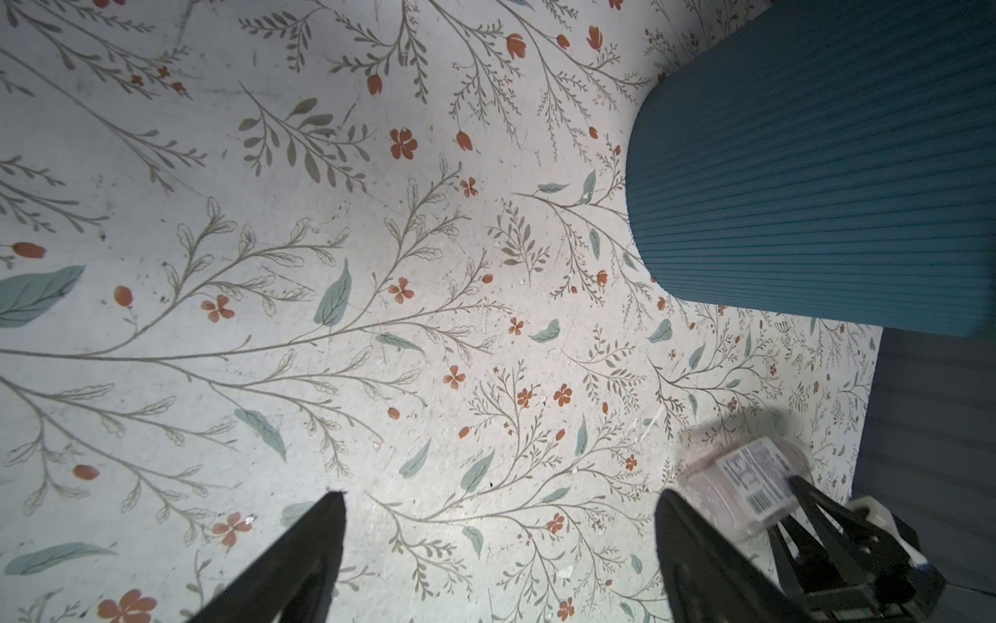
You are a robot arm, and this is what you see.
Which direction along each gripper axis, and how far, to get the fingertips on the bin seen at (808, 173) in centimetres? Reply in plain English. 16.5 cm to the right, 6.7 cm up and 13.1 cm forward to get there.
